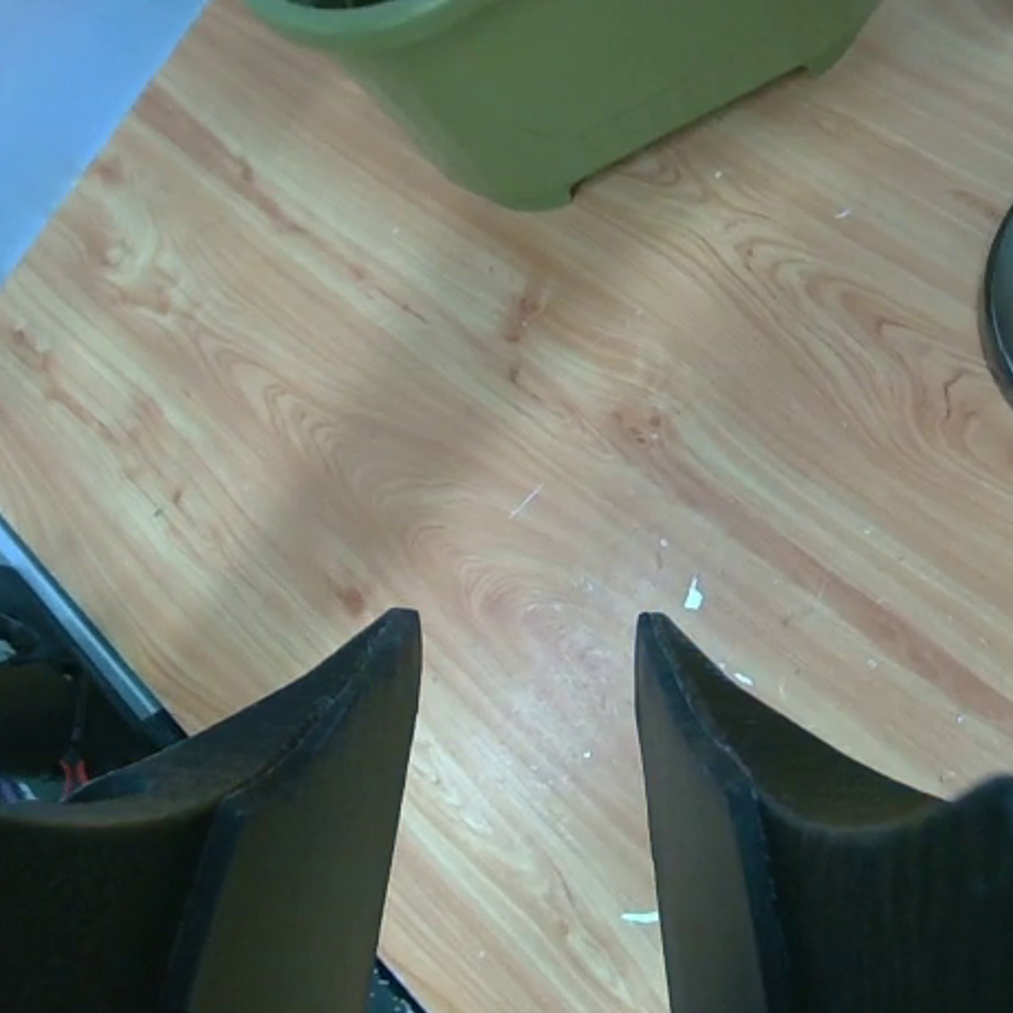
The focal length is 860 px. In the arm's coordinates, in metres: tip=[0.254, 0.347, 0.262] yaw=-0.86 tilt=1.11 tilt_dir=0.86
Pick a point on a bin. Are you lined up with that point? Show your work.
Bin: at (520, 93)
Spot straight below the gripper: (708, 682)
Offset right in the image: about -0.051 m
Offset up in the image: about 0.227 m
Image right, in the arm's axes = (cos(yaw), sin(yaw)) = (cos(-0.86), sin(-0.86)) = (0.652, -0.758)
Image up, in the arm's axes = (-sin(yaw), cos(yaw)) = (0.758, 0.652)
Move = offset right * image right + offset up * image up = -0.051 * (0.652, -0.758) + 0.227 * (0.758, 0.652) = (0.139, 0.187) m
Goal = tip + move = (0.254, 0.347) + (0.139, 0.187) = (0.393, 0.534) m
Length of the move = sqrt(0.139^2 + 0.187^2) = 0.233 m
Lined up (within 0.02 m)? 0.233 >= 0.02, so no
